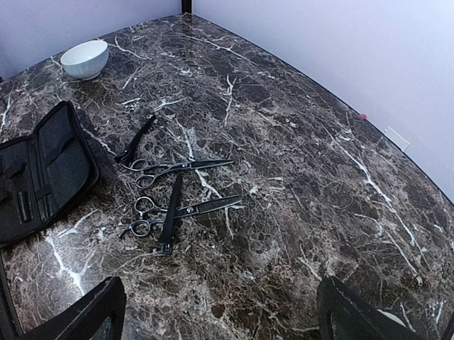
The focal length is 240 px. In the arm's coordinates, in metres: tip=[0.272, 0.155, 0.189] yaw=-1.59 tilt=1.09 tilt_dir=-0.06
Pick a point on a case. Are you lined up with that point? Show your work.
Case: pixel (47, 166)
Spot straight below the gripper: (209, 314)
Gap right in the picture ≈ -0.269 m
Gap up in the picture ≈ 0.185 m
Picture right, in the arm's axes = (cos(yaw), sin(yaw)) = (cos(-1.59), sin(-1.59)) = (-0.019, -1.000)
Picture up, in the arm's axes = (-sin(yaw), cos(yaw)) = (1.000, -0.019)
Move = gap right * picture right + gap up * picture up = -0.269 * (-0.019, -1.000) + 0.185 * (1.000, -0.019) = (0.190, 0.265) m
New position = tip + move = (0.272, 0.155) + (0.190, 0.265) = (0.462, 0.420) m
Distance to move = sqrt(0.190^2 + 0.265^2) = 0.326 m
Lined up (within 0.02 m)? 0.326 >= 0.02, so no
